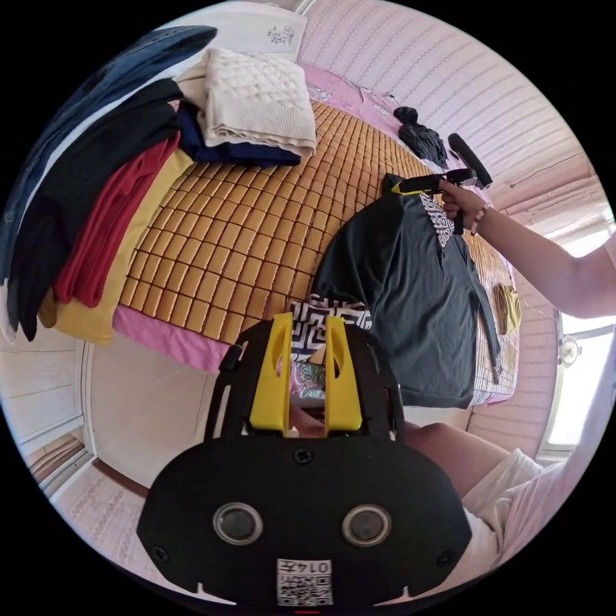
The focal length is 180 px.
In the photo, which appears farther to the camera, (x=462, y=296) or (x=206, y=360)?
(x=462, y=296)

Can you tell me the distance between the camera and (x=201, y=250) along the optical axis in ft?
0.84

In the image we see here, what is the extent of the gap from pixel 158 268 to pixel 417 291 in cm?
53.4

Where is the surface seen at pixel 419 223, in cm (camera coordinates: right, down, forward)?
(33.3, -27.3, 44.4)

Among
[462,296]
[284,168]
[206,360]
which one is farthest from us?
[462,296]

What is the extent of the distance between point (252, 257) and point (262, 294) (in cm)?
6.6

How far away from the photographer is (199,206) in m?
0.26

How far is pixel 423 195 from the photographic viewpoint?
47.8 cm

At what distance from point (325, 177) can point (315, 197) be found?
0.294 ft

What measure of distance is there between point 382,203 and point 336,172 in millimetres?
141

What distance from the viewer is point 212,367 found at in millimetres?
259

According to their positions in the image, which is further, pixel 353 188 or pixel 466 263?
pixel 466 263

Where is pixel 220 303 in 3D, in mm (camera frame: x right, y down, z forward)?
(-137, -16, 258)

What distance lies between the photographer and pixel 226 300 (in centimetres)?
26.1

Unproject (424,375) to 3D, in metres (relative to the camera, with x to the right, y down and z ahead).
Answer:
(0.277, 0.146, 0.368)

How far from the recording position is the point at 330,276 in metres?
0.31

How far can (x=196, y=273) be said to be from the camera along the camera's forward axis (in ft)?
0.82

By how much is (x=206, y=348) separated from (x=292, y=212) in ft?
0.94

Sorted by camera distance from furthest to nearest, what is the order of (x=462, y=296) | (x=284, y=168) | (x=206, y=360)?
(x=462, y=296)
(x=284, y=168)
(x=206, y=360)

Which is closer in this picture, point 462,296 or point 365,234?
point 365,234

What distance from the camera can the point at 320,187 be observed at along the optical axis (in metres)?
0.34

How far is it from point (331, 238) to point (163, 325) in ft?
1.09

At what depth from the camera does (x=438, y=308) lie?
1.352ft
